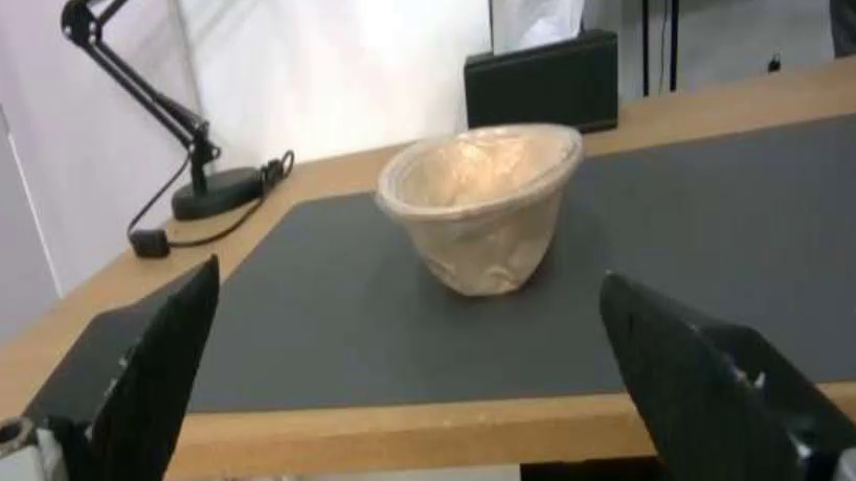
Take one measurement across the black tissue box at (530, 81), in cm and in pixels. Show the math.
Real size ≈ 19.6 cm
Edges: (465, 84), (618, 79)
Size in the image = √((618 - 465)² + (84 - 79)²) = 153 px
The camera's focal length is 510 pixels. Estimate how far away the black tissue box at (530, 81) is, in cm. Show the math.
Depth = focal length · real size / size in the image = 510 · 19.6 / 153 = 65.3 cm
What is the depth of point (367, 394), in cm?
31.8
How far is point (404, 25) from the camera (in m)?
0.841
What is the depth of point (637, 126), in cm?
66.1
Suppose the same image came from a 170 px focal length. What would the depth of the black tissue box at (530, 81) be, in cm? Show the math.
Depth = focal length · real size / size in the image = 170 · 19.6 / 153 = 21.8 cm
